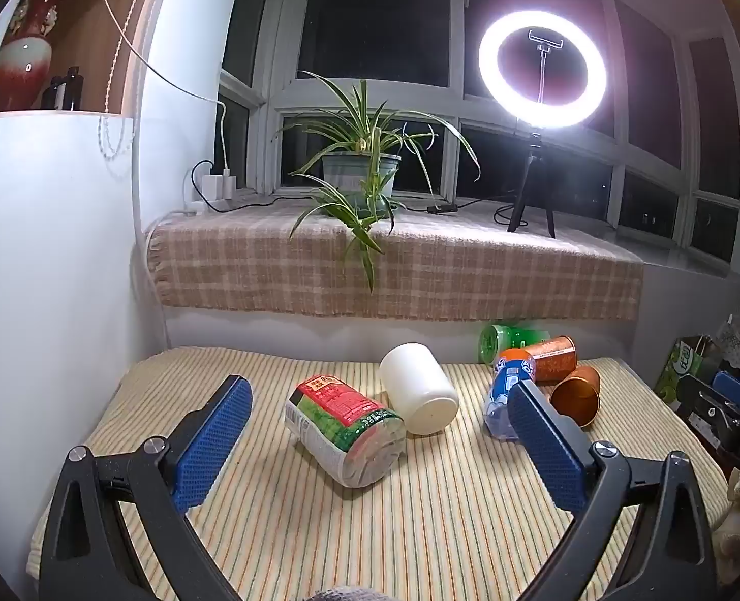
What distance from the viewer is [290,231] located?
432mm

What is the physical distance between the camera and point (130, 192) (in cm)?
38.1

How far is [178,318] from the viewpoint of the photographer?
0.48 metres

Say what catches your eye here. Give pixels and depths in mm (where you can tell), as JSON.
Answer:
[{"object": "plant", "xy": [361, 175]}, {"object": "plaid-covered sill", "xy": [401, 271], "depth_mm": 453}, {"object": "green bottle", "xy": [513, 340], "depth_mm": 452}, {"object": "white cup", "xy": [419, 388], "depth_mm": 319}, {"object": "red-and-green labelled bottle", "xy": [348, 431], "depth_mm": 238}]

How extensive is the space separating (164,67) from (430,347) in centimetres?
70.0

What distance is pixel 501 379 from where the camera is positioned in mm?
350

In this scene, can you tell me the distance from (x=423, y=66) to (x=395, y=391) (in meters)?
1.18

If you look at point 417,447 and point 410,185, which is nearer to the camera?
point 417,447

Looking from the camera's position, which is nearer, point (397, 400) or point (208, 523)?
point (208, 523)

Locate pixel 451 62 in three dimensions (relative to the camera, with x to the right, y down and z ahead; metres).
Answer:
(0.308, -0.909, 0.910)

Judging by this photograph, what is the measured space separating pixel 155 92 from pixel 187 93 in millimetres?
117

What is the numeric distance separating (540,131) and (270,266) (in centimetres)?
55.2

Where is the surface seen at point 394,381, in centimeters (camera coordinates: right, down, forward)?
(2.8, 9.3, 34.9)

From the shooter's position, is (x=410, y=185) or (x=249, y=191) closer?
(x=249, y=191)

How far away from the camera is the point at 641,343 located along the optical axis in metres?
0.54

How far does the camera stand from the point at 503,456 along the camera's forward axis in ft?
0.98

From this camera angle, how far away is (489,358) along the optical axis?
1.536 ft

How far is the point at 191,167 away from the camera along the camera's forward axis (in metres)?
0.55
